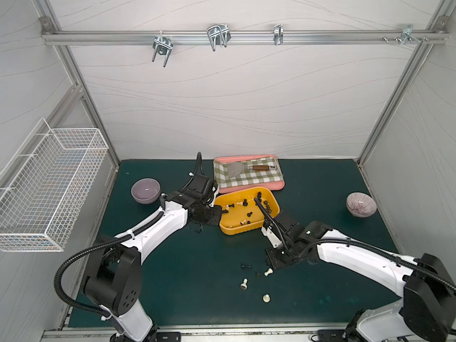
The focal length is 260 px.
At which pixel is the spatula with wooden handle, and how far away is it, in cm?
(234, 168), 119.2 cm
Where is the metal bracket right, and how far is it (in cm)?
(407, 34), 77.8 cm
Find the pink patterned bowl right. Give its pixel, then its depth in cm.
(359, 204), 106.0 cm
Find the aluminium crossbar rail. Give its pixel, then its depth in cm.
(50, 37), 78.1 cm
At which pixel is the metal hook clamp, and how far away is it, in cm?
(278, 37), 79.3 cm
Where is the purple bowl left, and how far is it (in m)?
(146, 190), 1.078 m
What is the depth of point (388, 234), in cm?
100.2
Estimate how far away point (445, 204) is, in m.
0.798
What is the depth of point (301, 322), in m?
0.823
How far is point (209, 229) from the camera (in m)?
0.800
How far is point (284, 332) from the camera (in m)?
0.787
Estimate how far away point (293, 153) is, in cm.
124.7
